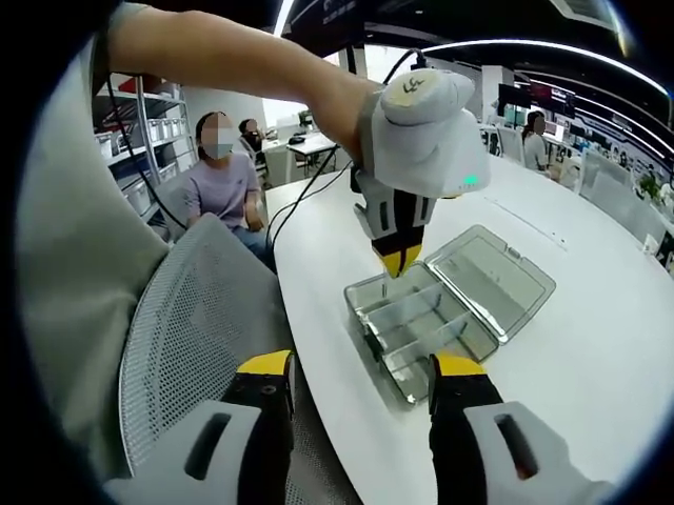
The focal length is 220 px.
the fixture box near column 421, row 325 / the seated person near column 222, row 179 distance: 1130 mm
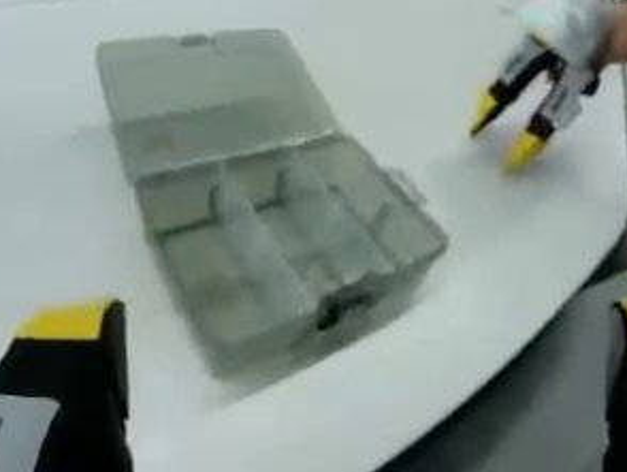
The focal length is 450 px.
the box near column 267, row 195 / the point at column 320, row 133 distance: 64 mm
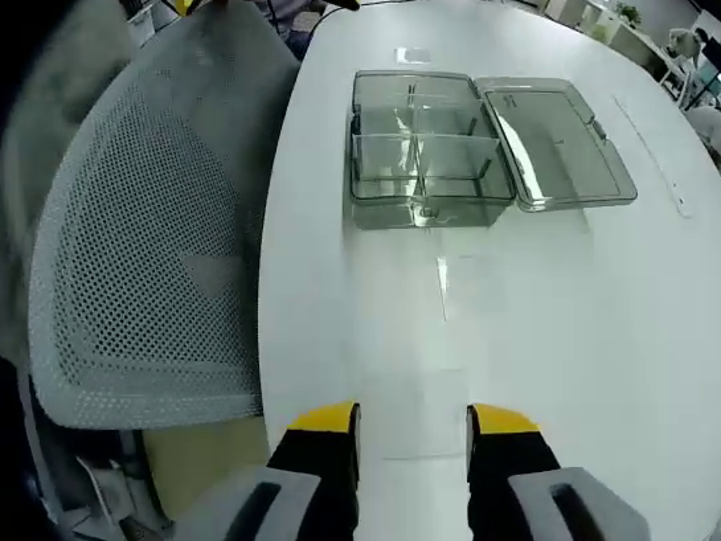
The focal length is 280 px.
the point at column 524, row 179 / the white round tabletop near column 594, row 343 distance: 157 mm
